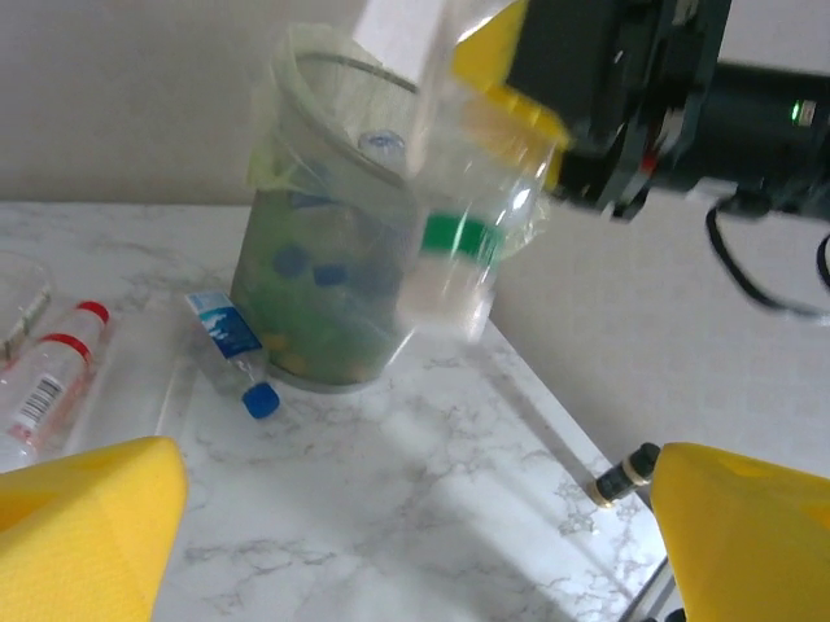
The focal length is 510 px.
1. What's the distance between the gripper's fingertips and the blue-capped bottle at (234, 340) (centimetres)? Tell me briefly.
I estimate 43.7 cm.
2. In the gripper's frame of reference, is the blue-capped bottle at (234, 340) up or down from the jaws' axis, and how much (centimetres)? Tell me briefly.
You'd move 19.8 cm down.
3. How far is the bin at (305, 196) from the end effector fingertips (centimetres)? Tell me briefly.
37.2 cm from the fingertips.
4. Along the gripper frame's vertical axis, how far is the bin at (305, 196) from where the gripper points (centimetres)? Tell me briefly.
It's 5.7 cm down in the gripper's frame.
